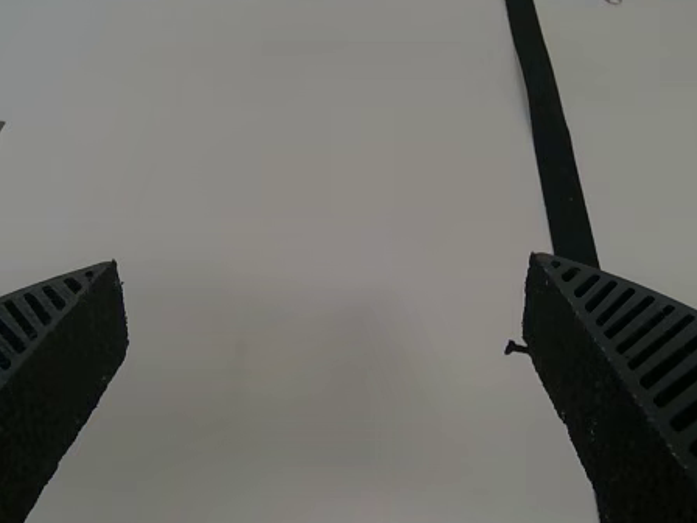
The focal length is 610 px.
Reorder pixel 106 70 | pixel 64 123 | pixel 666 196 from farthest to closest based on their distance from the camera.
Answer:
pixel 106 70
pixel 64 123
pixel 666 196

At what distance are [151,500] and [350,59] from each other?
12.86 inches

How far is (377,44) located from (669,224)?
0.245 metres

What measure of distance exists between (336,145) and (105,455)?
0.227m

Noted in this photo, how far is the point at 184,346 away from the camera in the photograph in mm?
304

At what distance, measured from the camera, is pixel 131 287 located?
0.327 meters

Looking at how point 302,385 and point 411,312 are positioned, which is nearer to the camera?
point 302,385

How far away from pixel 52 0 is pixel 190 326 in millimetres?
362

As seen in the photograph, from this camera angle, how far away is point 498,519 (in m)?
0.250

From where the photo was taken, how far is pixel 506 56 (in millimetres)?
451

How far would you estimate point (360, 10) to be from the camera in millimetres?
493

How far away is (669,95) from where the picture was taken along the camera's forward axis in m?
0.423

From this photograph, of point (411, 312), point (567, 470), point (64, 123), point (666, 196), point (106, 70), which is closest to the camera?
point (567, 470)

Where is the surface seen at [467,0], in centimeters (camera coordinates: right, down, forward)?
(9.7, -21.2, 50.0)

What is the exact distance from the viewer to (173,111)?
419 mm

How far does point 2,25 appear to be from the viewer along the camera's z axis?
1.615 ft

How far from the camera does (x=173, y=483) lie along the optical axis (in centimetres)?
26.2

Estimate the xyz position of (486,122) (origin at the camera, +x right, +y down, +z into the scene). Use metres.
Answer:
(0.092, -0.092, 0.407)

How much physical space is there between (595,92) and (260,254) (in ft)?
0.863

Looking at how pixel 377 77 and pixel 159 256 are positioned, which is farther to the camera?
pixel 377 77

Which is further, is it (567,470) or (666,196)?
(666,196)

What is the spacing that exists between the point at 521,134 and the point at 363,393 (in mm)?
212

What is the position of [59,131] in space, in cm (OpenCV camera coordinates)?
(-19.0, -8.6, 40.8)
